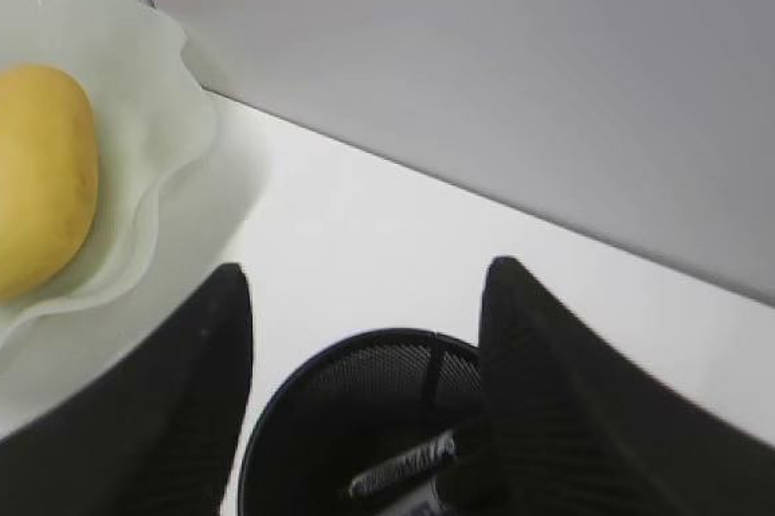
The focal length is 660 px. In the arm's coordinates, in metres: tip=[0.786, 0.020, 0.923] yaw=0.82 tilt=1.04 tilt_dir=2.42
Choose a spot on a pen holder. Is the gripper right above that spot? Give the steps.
Pen holder: pixel (375, 427)
Spot straight below the gripper: (379, 420)
Error right in the image: about -0.001 m
Error up in the image: about -0.001 m
Image right, in the arm's axes = (cos(yaw), sin(yaw)) = (cos(0.82), sin(0.82)) = (0.682, 0.731)
Image up, in the arm's axes = (-sin(yaw), cos(yaw)) = (-0.731, 0.682)
Move = error right * image right + error up * image up = -0.001 * (0.682, 0.731) + (-0.001) * (-0.731, 0.682) = (0.000, -0.001) m
New position = tip + move = (0.786, 0.020) + (0.000, -0.001) = (0.786, 0.019) m
Length of the move = sqrt(0.000^2 + (-0.001)^2) = 0.001 m
Lined up (within 0.02 m)? 0.001 < 0.02, so yes
